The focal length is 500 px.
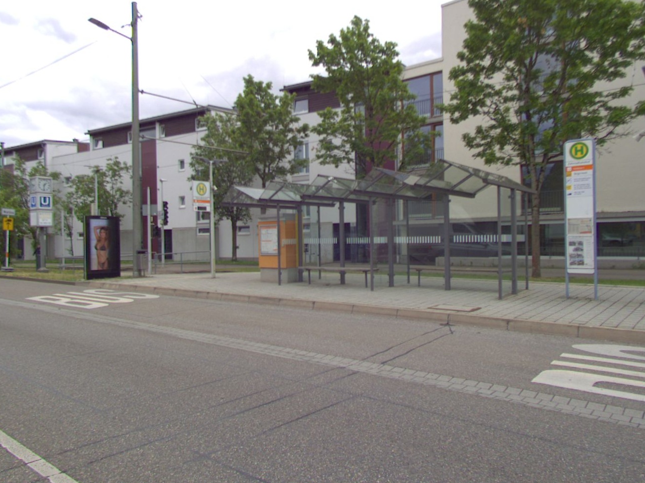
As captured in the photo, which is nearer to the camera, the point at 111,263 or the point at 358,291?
the point at 358,291

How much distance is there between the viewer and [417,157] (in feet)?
67.5

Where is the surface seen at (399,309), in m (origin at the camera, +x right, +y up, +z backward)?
(1.42, -1.23, -9.34)

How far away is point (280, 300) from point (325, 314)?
1.51 metres

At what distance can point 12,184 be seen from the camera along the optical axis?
43.1 m

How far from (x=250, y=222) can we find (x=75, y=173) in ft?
66.3

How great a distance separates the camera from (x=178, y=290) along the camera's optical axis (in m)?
13.5

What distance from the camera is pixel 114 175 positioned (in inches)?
1486

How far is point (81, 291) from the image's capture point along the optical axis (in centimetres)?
1565

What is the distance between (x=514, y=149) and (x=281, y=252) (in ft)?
36.8

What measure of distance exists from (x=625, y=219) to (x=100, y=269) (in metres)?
20.9

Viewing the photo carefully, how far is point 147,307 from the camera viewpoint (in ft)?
38.4

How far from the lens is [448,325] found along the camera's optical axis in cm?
857

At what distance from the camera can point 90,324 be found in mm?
9277

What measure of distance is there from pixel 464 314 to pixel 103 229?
1469 cm

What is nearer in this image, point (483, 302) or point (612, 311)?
point (612, 311)

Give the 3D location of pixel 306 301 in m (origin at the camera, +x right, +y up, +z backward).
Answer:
(-0.36, -1.26, -10.66)

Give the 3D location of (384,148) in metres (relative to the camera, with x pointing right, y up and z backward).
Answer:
(2.88, 4.25, -23.45)

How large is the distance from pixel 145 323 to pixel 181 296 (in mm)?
3793

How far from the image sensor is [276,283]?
14385 mm

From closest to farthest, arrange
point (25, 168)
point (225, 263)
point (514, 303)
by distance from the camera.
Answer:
point (514, 303) → point (225, 263) → point (25, 168)

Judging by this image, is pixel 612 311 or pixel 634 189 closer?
pixel 612 311

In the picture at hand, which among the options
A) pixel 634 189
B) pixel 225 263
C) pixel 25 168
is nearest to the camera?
pixel 634 189
